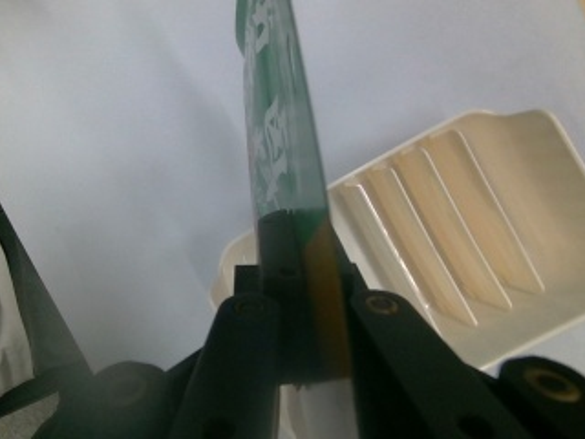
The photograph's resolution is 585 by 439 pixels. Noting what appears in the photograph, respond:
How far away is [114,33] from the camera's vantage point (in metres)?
0.32

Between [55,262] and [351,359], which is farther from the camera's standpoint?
[55,262]

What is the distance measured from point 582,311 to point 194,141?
0.30 meters

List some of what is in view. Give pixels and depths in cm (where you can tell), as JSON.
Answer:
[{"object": "packet", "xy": [278, 138]}, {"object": "tray", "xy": [509, 255], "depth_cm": 31.6}]

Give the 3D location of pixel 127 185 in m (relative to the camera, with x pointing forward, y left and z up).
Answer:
(0.337, 0.145, 0.030)

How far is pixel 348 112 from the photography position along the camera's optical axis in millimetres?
332

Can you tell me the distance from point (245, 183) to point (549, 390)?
0.963ft

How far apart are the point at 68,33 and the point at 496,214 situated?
380 mm

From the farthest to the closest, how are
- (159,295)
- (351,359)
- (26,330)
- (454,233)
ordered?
(26,330) → (159,295) → (454,233) → (351,359)

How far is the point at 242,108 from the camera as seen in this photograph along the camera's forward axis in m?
0.33

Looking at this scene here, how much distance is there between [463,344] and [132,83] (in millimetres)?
331

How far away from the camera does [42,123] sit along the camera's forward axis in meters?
0.33

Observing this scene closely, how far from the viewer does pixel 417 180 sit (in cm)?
31.6

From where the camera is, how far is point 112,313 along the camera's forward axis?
0.35 m

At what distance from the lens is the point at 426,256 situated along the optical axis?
1.078 ft

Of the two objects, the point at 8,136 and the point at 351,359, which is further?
the point at 8,136

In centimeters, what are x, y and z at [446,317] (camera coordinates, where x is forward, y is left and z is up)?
(33.0, -12.3, -7.8)

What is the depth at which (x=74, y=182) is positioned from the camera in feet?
1.10
